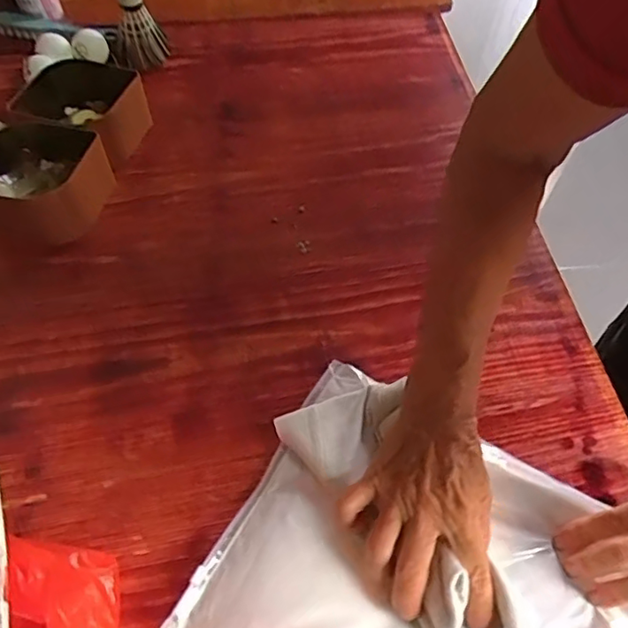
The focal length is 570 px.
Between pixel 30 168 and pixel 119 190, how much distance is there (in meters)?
0.09

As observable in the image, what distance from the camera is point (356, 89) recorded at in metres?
0.69

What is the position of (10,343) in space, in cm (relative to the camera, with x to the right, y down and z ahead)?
(-26.0, 2.5, 49.2)

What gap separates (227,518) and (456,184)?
28.3 cm

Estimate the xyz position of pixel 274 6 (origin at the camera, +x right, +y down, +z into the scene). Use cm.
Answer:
(-5.2, -40.7, 76.2)

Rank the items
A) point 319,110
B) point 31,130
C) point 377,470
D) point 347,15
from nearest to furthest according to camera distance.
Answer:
point 377,470 < point 31,130 < point 319,110 < point 347,15

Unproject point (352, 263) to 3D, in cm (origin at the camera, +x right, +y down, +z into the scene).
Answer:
(3.7, -4.9, 54.8)

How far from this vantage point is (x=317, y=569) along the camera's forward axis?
14.77 inches

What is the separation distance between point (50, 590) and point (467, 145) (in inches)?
14.53

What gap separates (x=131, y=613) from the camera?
1.255 ft

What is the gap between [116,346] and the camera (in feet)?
1.62

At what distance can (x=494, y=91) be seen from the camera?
339 millimetres

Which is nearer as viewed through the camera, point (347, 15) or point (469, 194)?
point (469, 194)

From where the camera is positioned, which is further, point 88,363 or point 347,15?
point 347,15

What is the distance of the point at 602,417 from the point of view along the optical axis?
1.537 feet

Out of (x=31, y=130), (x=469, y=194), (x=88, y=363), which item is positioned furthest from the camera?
(x=31, y=130)

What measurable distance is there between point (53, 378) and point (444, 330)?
1.054 ft

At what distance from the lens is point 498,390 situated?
0.48m

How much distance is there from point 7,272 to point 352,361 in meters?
0.33

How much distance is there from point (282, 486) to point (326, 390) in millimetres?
86

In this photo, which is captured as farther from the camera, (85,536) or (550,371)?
(550,371)

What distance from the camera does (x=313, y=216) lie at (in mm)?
578

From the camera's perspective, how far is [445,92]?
69.2 cm
